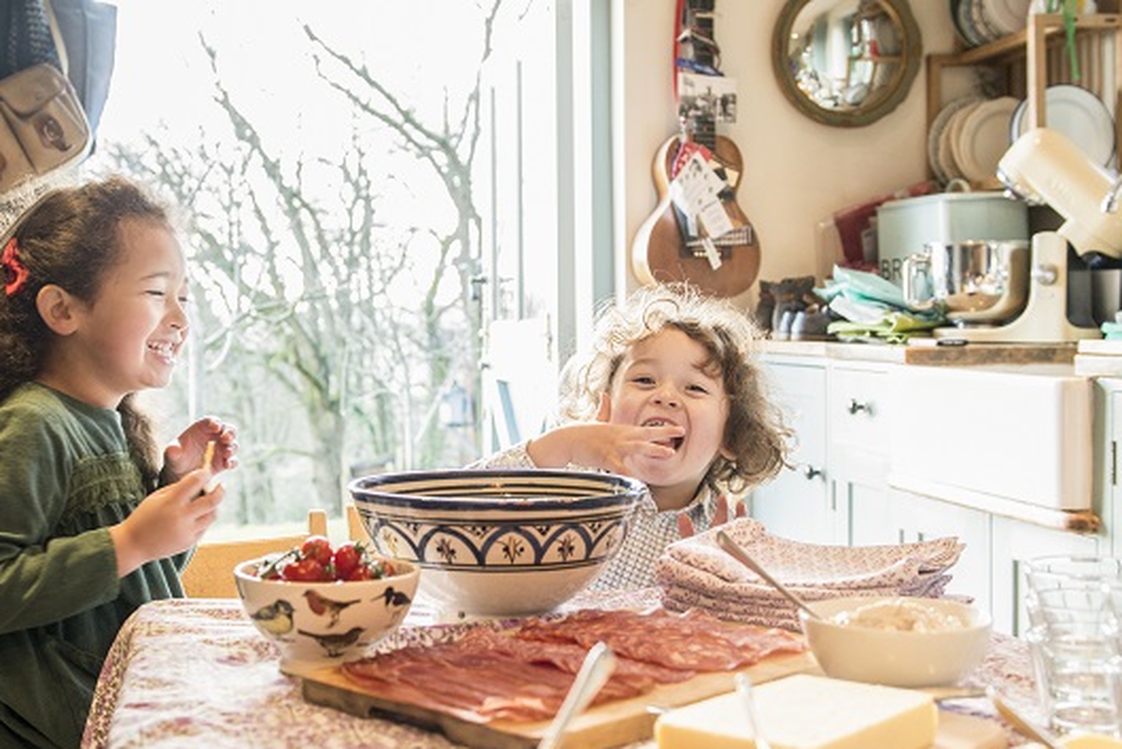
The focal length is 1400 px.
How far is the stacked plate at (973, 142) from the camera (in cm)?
380.1
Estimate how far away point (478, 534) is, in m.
1.172
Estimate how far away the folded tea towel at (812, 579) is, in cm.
127.1
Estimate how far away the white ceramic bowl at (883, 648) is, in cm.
96.3
